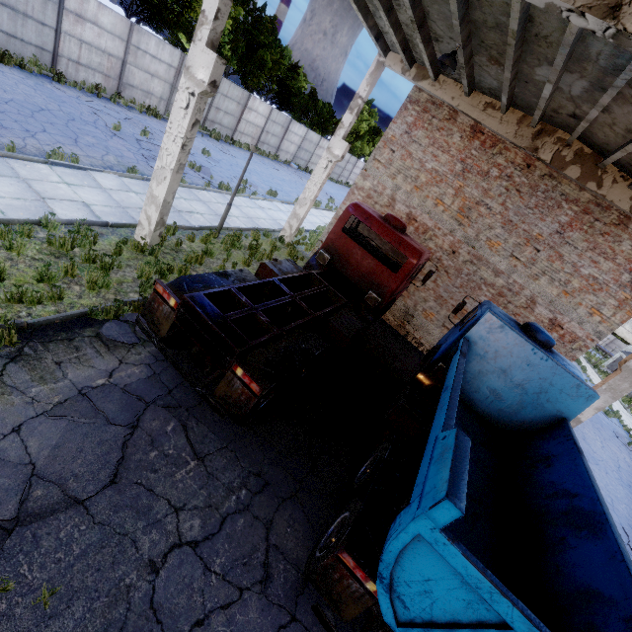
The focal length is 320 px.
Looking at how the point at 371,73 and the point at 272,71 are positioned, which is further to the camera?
the point at 272,71

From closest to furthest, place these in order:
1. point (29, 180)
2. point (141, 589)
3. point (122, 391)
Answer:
point (141, 589) → point (122, 391) → point (29, 180)

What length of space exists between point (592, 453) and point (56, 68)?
104 ft

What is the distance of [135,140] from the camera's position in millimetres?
14391

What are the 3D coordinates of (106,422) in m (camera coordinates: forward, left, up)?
(4.79, 3.18, -1.61)

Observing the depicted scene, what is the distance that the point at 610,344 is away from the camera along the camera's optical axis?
2314 inches

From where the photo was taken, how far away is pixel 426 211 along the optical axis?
1228 cm

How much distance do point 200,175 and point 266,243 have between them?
566cm

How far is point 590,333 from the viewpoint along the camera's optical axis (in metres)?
10.7

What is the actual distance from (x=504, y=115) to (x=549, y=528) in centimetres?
1111

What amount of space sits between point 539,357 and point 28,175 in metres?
13.4

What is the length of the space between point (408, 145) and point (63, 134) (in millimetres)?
12421

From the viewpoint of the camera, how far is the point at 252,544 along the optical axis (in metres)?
4.59

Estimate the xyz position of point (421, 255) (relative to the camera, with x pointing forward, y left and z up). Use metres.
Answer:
(9.12, -3.04, 1.75)

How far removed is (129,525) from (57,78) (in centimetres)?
1968

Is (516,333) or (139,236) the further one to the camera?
(139,236)

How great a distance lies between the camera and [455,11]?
6375 millimetres

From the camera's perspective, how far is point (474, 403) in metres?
7.63

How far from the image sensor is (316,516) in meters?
5.42

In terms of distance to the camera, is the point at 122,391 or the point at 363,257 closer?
the point at 122,391

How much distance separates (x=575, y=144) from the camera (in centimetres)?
933

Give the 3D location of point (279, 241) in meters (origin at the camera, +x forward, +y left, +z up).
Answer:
(14.32, 1.63, 3.38)

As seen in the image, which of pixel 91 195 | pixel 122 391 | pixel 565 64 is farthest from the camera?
pixel 91 195
